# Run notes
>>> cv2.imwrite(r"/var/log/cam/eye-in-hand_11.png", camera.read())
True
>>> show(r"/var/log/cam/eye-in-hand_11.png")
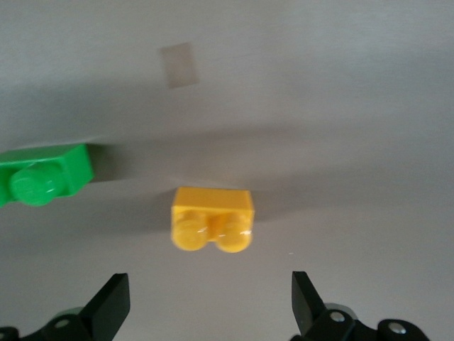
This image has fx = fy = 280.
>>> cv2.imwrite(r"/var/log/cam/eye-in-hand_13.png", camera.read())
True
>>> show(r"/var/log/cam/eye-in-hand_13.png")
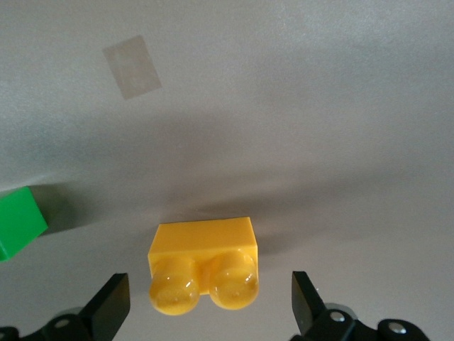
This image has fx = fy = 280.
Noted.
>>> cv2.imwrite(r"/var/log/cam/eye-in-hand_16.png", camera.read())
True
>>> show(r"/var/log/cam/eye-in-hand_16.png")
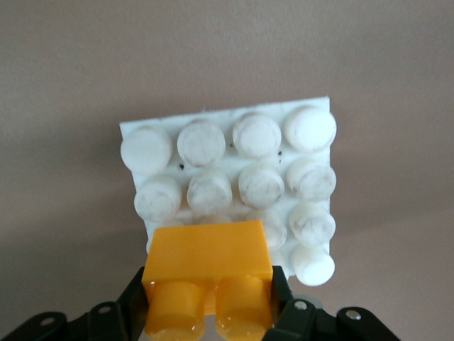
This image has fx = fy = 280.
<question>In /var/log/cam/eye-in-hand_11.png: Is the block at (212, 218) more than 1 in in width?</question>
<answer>Yes</answer>
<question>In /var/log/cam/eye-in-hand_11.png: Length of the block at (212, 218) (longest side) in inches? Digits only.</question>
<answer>2.5</answer>
